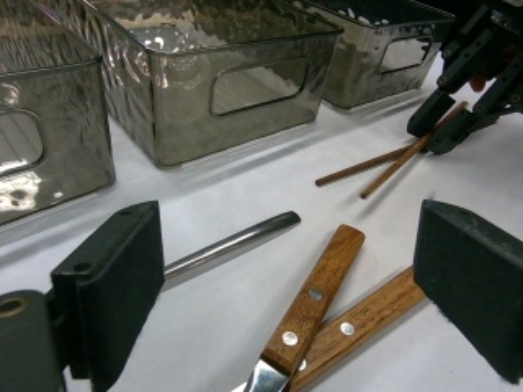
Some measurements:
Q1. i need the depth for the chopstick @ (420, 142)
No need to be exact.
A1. 12 inches

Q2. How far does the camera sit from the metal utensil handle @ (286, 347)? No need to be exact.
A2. 5 inches

